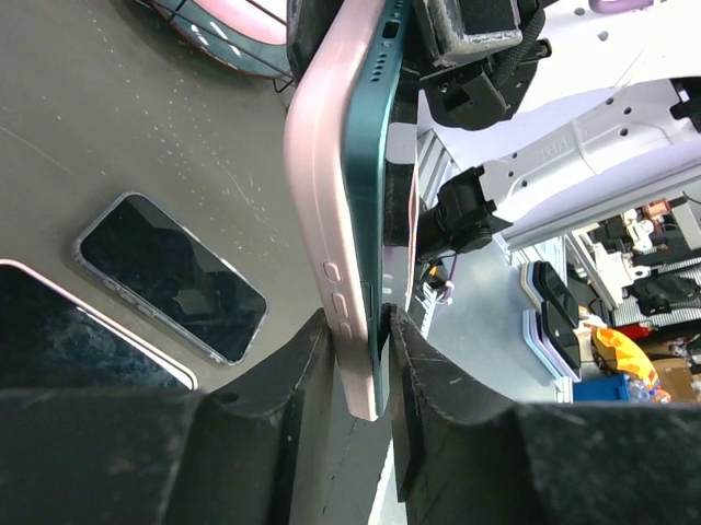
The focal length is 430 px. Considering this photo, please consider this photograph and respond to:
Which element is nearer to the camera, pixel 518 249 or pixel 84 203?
pixel 84 203

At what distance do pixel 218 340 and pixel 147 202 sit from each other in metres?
0.122

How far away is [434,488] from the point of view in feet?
0.213

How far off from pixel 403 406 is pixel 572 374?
0.853m

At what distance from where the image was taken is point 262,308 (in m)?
0.385

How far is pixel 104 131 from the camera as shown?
0.336 metres

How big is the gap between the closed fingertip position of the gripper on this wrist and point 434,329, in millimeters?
464

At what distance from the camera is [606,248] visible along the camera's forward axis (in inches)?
55.75

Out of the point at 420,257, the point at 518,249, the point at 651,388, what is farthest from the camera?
the point at 651,388

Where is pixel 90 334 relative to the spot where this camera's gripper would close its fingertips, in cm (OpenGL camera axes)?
(-17.2, -2.6, -12.3)

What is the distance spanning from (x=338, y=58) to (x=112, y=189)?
297 mm

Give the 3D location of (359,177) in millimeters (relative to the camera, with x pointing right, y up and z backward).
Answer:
(1, 18, -90)

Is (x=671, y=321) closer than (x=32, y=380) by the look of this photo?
No

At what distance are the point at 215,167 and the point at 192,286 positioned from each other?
0.128m

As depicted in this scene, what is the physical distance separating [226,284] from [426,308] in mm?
315

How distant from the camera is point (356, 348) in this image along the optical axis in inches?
5.07

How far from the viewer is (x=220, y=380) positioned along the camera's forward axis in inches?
13.37

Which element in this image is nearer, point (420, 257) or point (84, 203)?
point (84, 203)

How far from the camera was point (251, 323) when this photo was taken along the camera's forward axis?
0.371 metres

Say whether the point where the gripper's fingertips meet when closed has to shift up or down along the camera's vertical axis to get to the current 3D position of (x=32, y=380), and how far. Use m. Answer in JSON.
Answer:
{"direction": "down", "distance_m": 0.048}

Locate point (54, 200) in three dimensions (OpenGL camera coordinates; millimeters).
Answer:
(-208, 43, -292)

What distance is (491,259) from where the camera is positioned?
2.699 feet

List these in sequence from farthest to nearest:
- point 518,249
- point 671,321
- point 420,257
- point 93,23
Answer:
point 671,321
point 518,249
point 420,257
point 93,23

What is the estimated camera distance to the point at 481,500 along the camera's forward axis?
0.048 m

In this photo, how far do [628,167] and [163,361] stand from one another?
0.800 meters

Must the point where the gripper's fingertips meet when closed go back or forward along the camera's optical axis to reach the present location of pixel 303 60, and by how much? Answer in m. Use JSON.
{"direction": "back", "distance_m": 0.057}

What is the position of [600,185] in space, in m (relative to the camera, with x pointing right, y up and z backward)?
(0.453, 0.144, -0.785)
